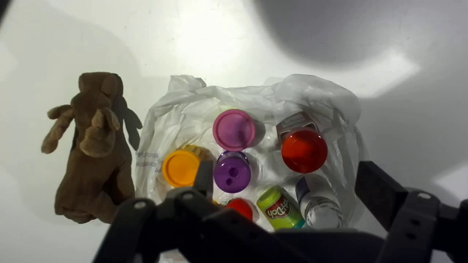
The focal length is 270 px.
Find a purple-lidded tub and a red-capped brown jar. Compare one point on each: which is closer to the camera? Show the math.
Purple-lidded tub: at (234, 130), depth ~ 31.6 cm
Red-capped brown jar: at (304, 151), depth ~ 25.4 cm
Comparison: 25.4 < 31.6
Answer: red-capped brown jar
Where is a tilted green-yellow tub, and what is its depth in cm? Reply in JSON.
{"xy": [279, 209], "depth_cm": 34.7}
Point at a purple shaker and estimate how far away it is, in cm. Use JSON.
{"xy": [232, 175], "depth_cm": 32.1}
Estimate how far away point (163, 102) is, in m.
0.309
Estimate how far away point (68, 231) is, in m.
0.450
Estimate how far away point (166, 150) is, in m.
0.347
